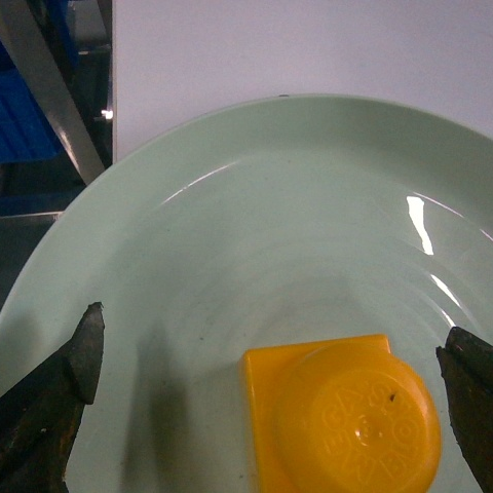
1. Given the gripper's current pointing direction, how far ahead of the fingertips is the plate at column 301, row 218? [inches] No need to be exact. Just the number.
2
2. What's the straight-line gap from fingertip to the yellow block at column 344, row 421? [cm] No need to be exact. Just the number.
3
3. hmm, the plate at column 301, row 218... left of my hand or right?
right
